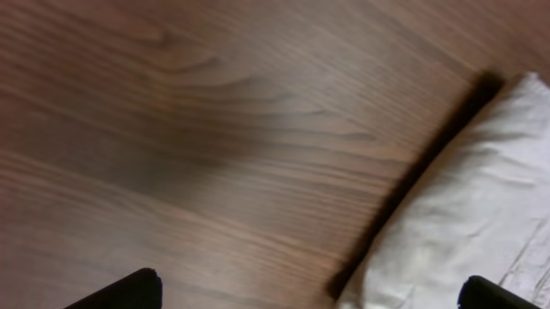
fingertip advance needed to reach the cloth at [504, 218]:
19.4 cm.
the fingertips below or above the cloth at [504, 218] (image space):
Below.
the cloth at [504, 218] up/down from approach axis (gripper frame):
Down by 10.5 cm.
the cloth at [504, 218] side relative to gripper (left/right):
Right.
